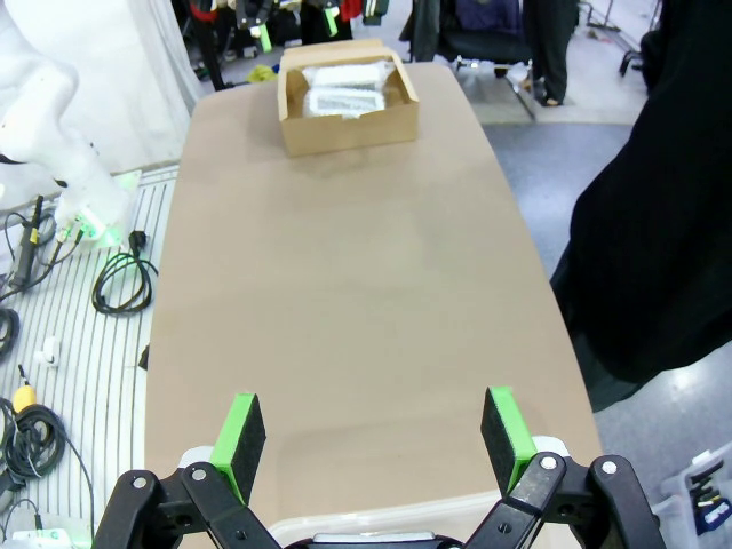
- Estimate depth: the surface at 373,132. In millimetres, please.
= 715
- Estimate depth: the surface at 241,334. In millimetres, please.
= 561
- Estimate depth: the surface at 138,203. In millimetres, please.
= 897
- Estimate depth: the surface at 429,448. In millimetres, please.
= 471
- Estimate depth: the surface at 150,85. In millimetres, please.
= 1565
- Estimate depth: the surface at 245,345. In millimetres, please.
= 553
